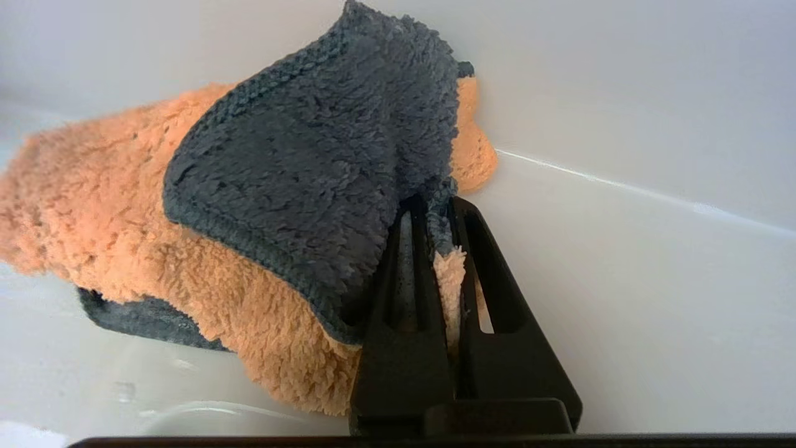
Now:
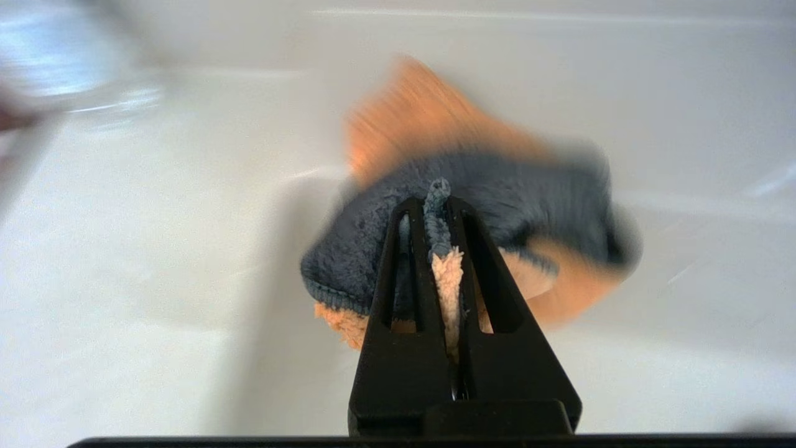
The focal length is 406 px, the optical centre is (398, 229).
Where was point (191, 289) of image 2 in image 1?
out of view
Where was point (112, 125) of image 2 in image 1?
out of view
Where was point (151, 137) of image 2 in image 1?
out of view
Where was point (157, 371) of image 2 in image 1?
out of view
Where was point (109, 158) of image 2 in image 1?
out of view
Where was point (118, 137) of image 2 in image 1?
out of view
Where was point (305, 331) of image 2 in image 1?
out of view
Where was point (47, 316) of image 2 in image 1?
out of view
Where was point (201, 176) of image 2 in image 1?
out of view
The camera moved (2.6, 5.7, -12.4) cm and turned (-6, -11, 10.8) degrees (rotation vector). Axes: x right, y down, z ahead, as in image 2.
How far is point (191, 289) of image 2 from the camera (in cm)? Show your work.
In image 1: out of view, so can't triangulate
Depth ≈ 27.1 cm
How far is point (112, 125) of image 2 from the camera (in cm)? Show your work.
In image 1: out of view, so can't triangulate
Depth ≈ 34.3 cm
